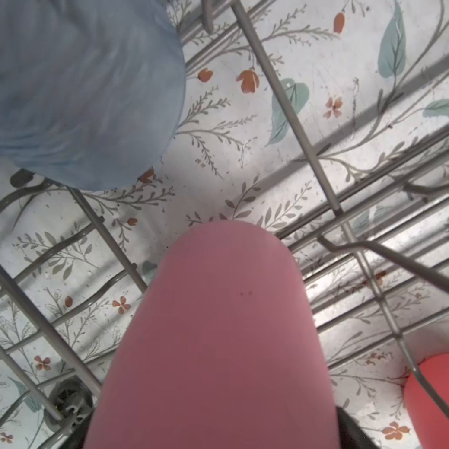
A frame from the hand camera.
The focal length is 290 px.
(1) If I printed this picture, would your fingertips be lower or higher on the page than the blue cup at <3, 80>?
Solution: lower
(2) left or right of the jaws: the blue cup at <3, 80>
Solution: left
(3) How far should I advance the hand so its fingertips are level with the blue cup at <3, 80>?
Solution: 0.8 centimeters
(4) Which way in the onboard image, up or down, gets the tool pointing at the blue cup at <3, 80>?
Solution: up
